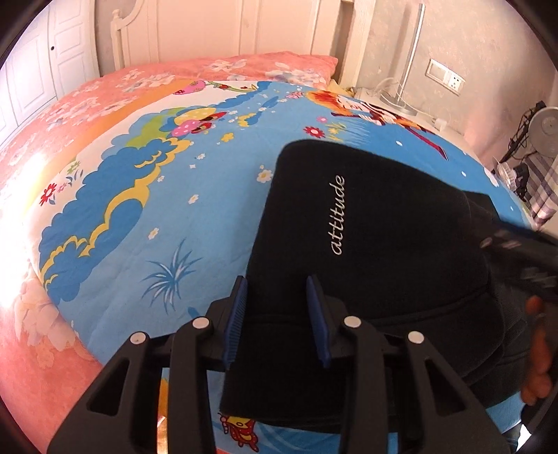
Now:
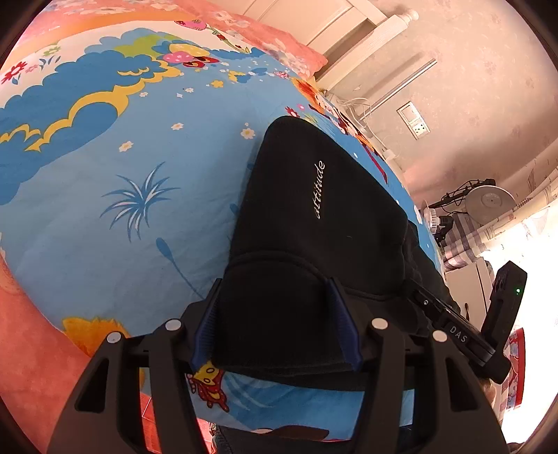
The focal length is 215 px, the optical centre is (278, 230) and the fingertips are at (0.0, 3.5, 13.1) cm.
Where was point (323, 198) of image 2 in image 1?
[346, 223]
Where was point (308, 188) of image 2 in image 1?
[324, 218]
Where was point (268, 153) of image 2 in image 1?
[276, 193]
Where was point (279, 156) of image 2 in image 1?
[287, 191]
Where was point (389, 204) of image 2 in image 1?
[434, 190]
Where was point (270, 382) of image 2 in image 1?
[298, 429]
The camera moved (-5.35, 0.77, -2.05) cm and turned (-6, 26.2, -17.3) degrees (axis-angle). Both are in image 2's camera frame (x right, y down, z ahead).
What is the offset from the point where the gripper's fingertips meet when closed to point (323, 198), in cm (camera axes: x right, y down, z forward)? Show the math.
Same point in image 1: (346, 223)
Lens distortion: small
Corrected for the turn = (346, 223) rotated by (6, -26.2, 17.3) degrees = (249, 206)
Parallax in x = 249 - 323 = -74 px
Pixels from centre = 249 - 278 = -29 px
Depth = (focal length * move right - pixels from centre * move ahead) / parallax = (215 * (-5.35) - (-29) * (-2.05)) / (-74) = (-1150.25 - 59.45) / (-74) = -1209.7 / (-74) = 16.3 cm
Right of the camera = (x - centre x) * depth / focal length = (323 - 278) * 16.3 / 215 = 3.4 cm
Down from the camera = (y - centre y) * depth / focal length = (198 - 230) * 16.3 / 215 = -2.4 cm
Offset = (right, down, depth) - fingertips = (3.4, -2.4, 16.3) - (0.0, 3.5, 13.1) = (3.4, -5.9, 3.2) cm
If I closed now, would that point be between the fingertips? no
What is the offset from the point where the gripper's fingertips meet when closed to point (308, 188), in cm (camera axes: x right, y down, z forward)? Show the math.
Same point in image 1: (324, 218)
Lens distortion: small
Corrected for the turn = (324, 218) rotated by (6, -26.2, 17.3) degrees = (230, 194)
Parallax in x = 230 - 308 = -78 px
Pixels from centre = 230 - 278 = -48 px
Depth = (focal length * move right - pixels from centre * move ahead) / parallax = (215 * (-5.35) - (-48) * (-2.05)) / (-78) = (-1150.25 - 98.4) / (-78) = -1248.65 / (-78) = 16.0 cm
Right of the camera = (x - centre x) * depth / focal length = (308 - 278) * 16.0 / 215 = 2.2 cm
Down from the camera = (y - centre y) * depth / focal length = (188 - 230) * 16.0 / 215 = -3.1 cm
Offset = (right, down, depth) - fingertips = (2.2, -3.1, 16.0) - (0.0, 3.5, 13.1) = (2.2, -6.6, 2.9) cm
If I closed now, would that point be between the fingertips? no
